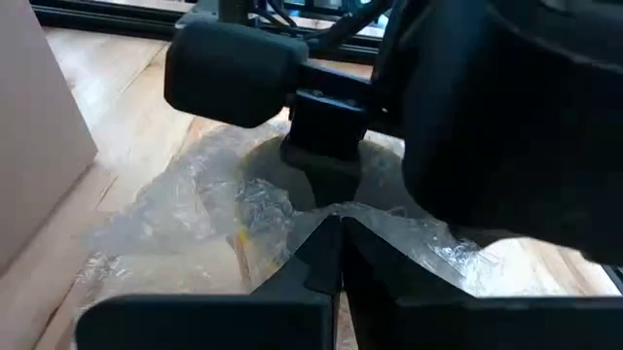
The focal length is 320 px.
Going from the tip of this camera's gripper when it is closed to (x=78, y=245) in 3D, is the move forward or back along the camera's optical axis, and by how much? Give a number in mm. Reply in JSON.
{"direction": "forward", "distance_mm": 94}

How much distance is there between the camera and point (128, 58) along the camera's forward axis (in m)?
0.432

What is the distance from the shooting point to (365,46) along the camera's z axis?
1.833ft

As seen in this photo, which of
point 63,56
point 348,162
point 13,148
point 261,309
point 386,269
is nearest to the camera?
point 261,309

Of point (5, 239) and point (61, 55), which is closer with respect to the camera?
point (5, 239)

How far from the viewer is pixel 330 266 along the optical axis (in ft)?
0.229

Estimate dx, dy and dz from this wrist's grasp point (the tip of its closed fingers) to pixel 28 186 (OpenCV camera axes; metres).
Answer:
(-0.192, -0.013, 0.089)

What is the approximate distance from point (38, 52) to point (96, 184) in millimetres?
95

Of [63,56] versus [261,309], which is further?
[63,56]

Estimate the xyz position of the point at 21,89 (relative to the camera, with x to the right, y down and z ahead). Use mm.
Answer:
(-176, -53, 188)

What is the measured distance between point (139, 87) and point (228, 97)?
33.5 centimetres

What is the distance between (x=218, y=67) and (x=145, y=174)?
8.32 inches

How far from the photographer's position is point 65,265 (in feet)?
0.631

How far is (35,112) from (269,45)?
0.192 meters

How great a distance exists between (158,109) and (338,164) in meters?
0.289

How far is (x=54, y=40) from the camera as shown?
0.452 meters

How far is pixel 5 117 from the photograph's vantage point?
0.587 ft

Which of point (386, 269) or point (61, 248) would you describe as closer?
point (386, 269)

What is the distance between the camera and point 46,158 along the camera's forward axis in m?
0.211

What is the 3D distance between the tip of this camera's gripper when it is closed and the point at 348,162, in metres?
0.037

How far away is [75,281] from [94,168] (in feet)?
0.346

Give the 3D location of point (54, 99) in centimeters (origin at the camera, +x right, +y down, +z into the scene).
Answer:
(-18.0, -5.4, 21.5)

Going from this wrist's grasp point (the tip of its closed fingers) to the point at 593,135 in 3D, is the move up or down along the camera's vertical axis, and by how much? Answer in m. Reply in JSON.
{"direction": "up", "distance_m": 0.027}

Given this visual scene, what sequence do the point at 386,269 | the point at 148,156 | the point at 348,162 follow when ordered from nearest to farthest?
the point at 386,269, the point at 348,162, the point at 148,156

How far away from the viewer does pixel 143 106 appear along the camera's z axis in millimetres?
348

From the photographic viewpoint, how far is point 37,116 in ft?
0.661

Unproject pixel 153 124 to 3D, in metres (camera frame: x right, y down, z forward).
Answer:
(-0.167, -0.054, 0.325)
